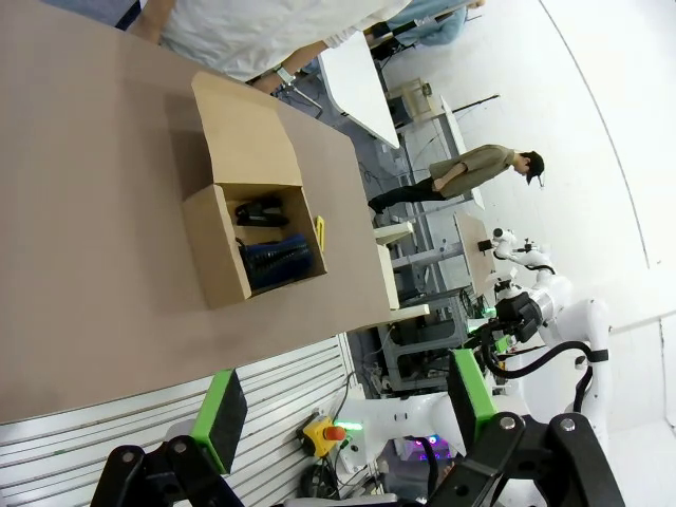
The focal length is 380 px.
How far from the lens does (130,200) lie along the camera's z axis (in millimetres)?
497

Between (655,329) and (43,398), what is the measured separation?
462.9 centimetres

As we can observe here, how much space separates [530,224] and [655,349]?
2035 millimetres

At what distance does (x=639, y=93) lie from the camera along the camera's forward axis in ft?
10.04

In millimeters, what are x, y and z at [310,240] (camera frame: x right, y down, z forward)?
(-57, -38, 760)

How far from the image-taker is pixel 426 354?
277.7cm

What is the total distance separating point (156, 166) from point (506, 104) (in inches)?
171.69

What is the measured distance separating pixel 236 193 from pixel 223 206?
0.11 metres

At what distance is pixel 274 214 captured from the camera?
75.8 cm

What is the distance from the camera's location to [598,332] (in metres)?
0.65

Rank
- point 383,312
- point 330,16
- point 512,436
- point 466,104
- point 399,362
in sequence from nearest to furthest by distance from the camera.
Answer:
point 512,436, point 330,16, point 383,312, point 399,362, point 466,104

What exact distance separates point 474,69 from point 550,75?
94.5 centimetres

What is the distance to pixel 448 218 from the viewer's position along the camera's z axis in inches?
167.67

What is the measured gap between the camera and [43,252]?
36.6 cm

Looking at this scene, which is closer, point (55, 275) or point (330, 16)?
point (55, 275)

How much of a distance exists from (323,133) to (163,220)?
63.5 cm

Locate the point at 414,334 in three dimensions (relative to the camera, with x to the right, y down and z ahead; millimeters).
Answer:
(546, 539, 2683)

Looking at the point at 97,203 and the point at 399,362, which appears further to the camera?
the point at 399,362

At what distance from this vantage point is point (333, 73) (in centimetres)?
124.6

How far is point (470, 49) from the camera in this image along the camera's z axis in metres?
4.09

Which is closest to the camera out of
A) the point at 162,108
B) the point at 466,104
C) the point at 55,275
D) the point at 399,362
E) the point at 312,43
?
the point at 55,275

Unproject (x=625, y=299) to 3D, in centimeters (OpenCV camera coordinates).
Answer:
(304.7, 42.7, 324.8)
